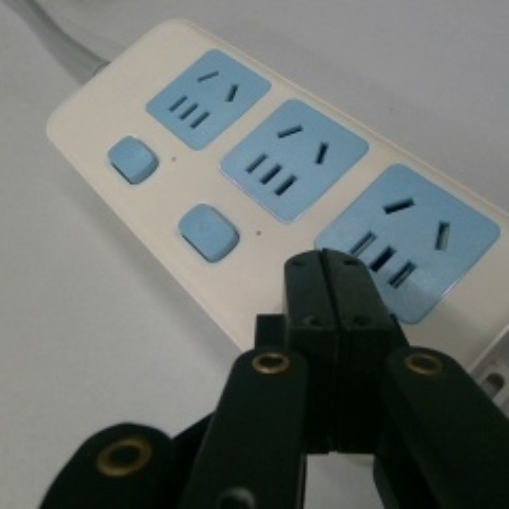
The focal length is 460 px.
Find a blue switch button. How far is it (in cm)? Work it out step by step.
Position in the image: (208, 232)
Edges: (194, 247), (224, 217)
Size in pixels = √((224 − 194)² + (247 − 217)²) = 42 px
Actual size ≈ 1.2 cm
Depth = focal length × actual size / size in pixels = 460 × 1.2 / 42 = 13.1 cm
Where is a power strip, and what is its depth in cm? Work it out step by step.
Position in the image: (240, 174)
Edges: (227, 332), (356, 122)
Size in pixels = √((356 − 227)² + (332 − 122)²) = 246 px
Actual size ≈ 7.1 cm
Depth = focal length × actual size / size in pixels = 460 × 7.1 / 246 = 13.3 cm
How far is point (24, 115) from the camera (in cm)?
22.1
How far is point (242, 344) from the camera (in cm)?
9.4
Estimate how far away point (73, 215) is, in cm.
18.4
